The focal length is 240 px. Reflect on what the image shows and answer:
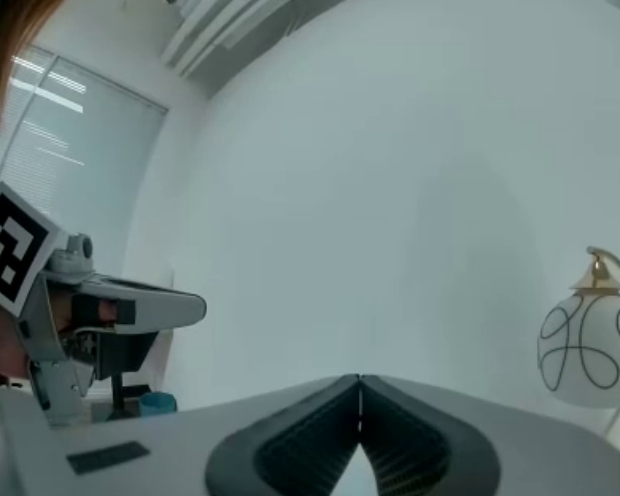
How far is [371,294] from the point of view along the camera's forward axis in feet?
1.77

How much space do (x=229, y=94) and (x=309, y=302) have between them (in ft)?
5.66

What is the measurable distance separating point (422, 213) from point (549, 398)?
0.45 m

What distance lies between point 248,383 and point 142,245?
144.5 centimetres

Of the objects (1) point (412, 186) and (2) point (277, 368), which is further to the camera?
(2) point (277, 368)

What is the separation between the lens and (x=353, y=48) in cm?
81.2

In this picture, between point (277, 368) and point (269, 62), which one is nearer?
point (277, 368)

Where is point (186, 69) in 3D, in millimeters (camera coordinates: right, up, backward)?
(-1132, 1518, -1775)

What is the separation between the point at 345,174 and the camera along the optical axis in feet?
2.22

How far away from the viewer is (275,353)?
72.0cm

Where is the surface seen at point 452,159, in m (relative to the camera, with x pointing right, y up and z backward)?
(0.316, 0.207, -0.465)

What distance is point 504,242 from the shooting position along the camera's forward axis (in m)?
0.36

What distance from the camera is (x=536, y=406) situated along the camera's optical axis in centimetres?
25.4

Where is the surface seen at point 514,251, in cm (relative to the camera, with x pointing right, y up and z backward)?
(37.4, -0.6, -34.4)

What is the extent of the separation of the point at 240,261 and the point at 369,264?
56.5 cm

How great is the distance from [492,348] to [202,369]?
3.793ft

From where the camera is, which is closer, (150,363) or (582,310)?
(582,310)

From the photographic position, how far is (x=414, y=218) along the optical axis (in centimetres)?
50.5

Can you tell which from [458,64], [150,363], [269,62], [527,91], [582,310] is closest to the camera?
[582,310]

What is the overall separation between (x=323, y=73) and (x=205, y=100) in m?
1.63

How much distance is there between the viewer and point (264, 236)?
0.87 metres

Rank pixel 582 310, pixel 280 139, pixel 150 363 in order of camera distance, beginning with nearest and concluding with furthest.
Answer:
1. pixel 582 310
2. pixel 280 139
3. pixel 150 363

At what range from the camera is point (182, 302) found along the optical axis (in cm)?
21.4
